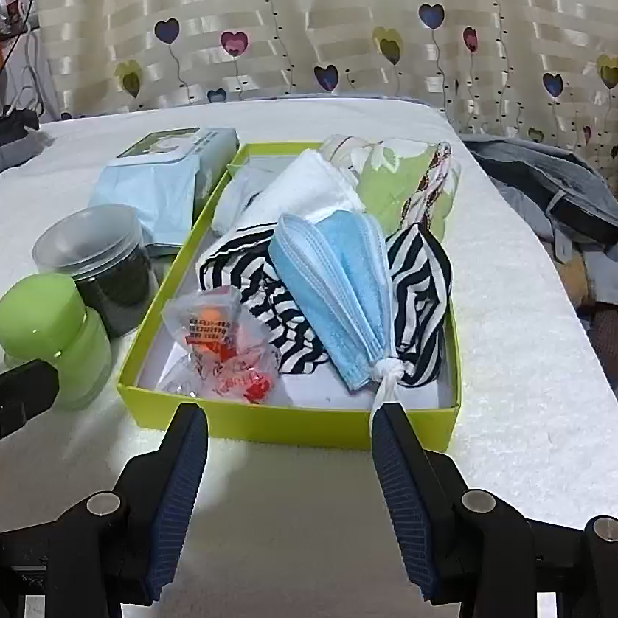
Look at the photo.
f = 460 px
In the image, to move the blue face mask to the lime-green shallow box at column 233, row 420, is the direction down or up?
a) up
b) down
b
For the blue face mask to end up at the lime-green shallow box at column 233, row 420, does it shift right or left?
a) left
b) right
a
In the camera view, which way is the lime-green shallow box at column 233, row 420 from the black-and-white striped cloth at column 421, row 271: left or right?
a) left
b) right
a
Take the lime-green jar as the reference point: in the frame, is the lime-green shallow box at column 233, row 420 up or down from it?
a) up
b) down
b
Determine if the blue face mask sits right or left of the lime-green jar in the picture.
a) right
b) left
a
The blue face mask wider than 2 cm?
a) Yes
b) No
a
